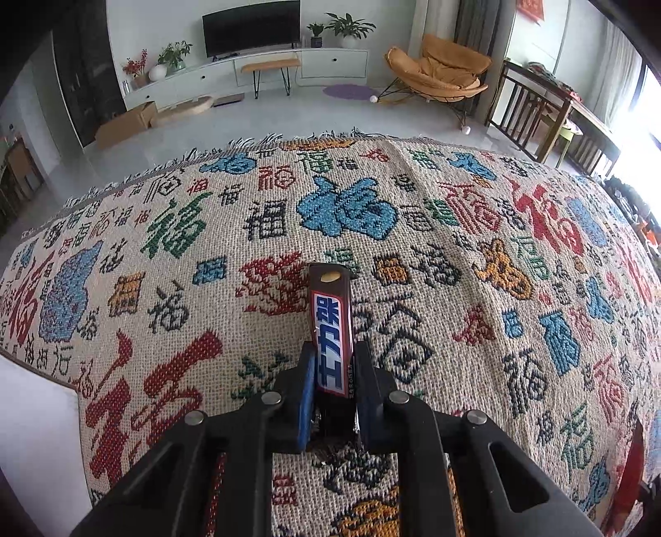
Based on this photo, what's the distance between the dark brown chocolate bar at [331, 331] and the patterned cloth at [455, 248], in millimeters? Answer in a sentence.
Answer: The patterned cloth at [455, 248] lies at a distance from the dark brown chocolate bar at [331, 331] of about 116 mm.
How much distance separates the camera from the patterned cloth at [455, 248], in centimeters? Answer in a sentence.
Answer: The patterned cloth at [455, 248] is at a depth of 16.8 cm.
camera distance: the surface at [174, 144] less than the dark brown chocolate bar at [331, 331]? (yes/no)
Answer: No
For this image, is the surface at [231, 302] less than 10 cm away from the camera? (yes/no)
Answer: No
